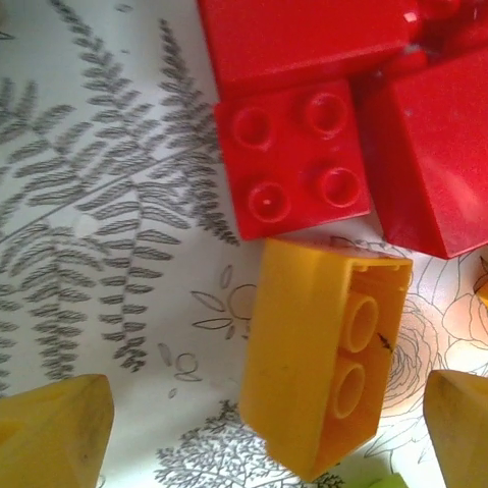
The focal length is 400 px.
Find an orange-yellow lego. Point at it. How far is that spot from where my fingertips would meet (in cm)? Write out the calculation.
Where the fingertips would meet: pixel (267, 390), depth ≈ 9.4 cm
Orange-yellow lego: pixel (323, 357), depth ≈ 8.2 cm
Forward = object depth − fingertip depth = 8.2 − 9.4 = -1.2 cm
Right of the fingertips ≈ 1.1 cm
Down from the fingertips ≈ -1.1 cm
Straight-line distance = √(forward² + right² + down²) = √((-1.2)² + 1.1² + (-1.1)²) = 2.0 cm
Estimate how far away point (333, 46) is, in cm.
7.6
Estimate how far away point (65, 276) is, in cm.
10.7
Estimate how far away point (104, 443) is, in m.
0.091
